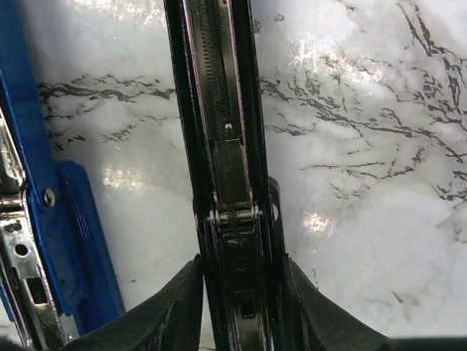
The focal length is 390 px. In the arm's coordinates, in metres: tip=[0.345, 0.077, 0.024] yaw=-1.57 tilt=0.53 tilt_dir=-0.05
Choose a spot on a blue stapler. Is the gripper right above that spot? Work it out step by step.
Blue stapler: at (28, 202)
Going straight down, the gripper lands at: (243, 270)
Offset right in the picture ~ -0.065 m
Offset up in the picture ~ 0.034 m
Picture right, in the arm's axes = (cos(yaw), sin(yaw)) = (cos(-1.57), sin(-1.57)) = (0.001, -1.000)
Picture up, in the arm's axes = (-sin(yaw), cos(yaw)) = (1.000, 0.001)
Move = offset right * picture right + offset up * picture up = -0.065 * (0.001, -1.000) + 0.034 * (1.000, 0.001) = (0.034, 0.065) m
Goal = tip + move = (0.345, 0.077) + (0.034, 0.065) = (0.379, 0.142) m
Length of the move = sqrt(0.034**2 + 0.065**2) = 0.073 m
Lined up (within 0.02 m)? 0.073 >= 0.02, so no
